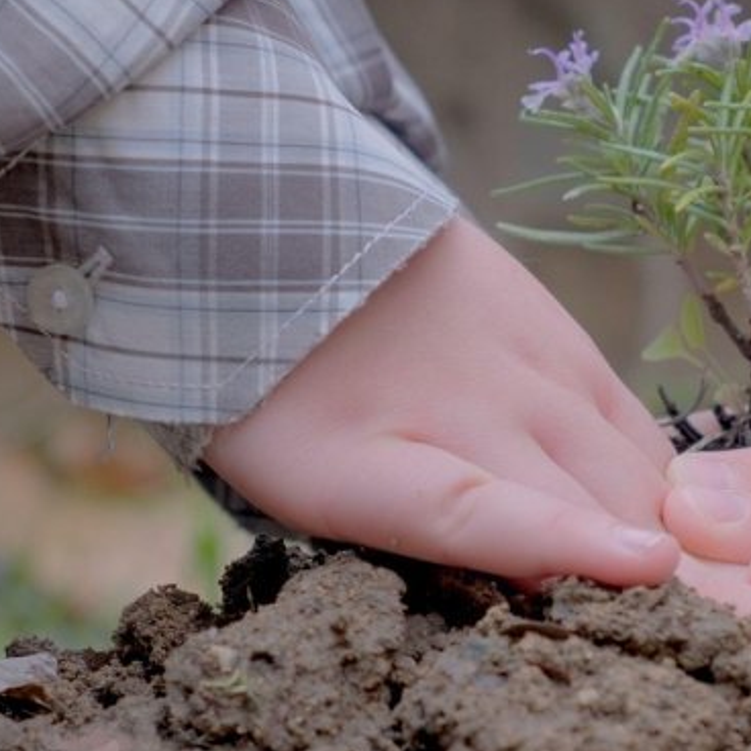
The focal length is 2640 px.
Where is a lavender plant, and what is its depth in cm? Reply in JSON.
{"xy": [721, 178], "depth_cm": 46.7}
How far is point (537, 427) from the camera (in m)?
0.459
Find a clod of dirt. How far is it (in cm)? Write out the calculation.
Location: (570, 725)
Opposite edges: (407, 692), (737, 749)
Size in pixels = sqrt((737 - 407)**2 + (749 - 692)**2) = 335 px
Physical size ~ 5.0 cm
Depth = focal length * physical size / size in pixels = 2640 * 5.0 / 335 = 39.4 cm
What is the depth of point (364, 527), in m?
0.441
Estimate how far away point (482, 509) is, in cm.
43.3
